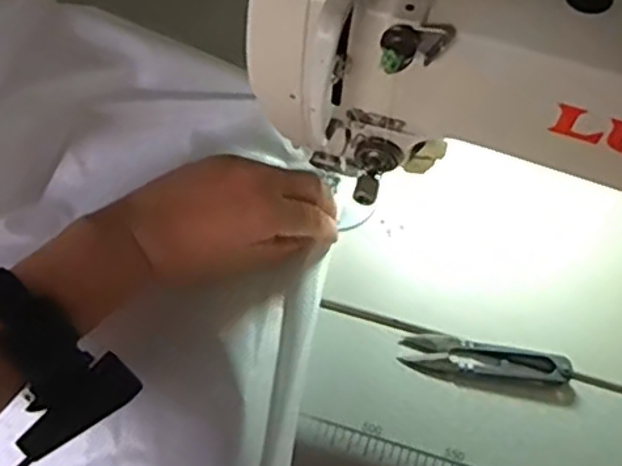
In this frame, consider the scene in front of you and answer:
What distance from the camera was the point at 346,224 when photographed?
0.531 meters

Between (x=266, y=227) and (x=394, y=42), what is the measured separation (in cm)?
14.9

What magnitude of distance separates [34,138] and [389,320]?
25.0cm

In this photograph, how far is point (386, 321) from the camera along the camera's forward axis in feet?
1.637

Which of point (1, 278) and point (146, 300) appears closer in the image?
point (1, 278)

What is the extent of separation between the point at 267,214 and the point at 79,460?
200mm

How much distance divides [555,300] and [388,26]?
0.861ft

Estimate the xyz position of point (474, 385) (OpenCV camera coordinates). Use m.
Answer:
(0.103, 0.096, 0.480)

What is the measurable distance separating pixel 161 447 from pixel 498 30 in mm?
309

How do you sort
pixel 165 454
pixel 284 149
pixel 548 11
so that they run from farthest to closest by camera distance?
pixel 284 149 > pixel 165 454 > pixel 548 11

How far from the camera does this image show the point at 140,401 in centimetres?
47.5

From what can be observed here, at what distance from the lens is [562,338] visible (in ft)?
1.637

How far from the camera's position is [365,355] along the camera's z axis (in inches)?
19.20

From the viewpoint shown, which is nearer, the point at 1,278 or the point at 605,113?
the point at 605,113

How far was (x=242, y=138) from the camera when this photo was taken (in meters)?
0.524

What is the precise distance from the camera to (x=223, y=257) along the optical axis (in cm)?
43.9

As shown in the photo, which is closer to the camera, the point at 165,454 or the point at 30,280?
the point at 30,280

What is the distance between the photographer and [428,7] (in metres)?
0.335

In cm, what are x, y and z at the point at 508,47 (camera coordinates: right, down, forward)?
(8.6, -8.0, 33.1)

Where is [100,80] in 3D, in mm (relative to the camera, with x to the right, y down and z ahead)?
(-130, -94, 459)

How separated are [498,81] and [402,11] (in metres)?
0.054

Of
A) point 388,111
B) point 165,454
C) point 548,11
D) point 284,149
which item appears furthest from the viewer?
point 284,149

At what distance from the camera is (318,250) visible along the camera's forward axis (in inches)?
19.85
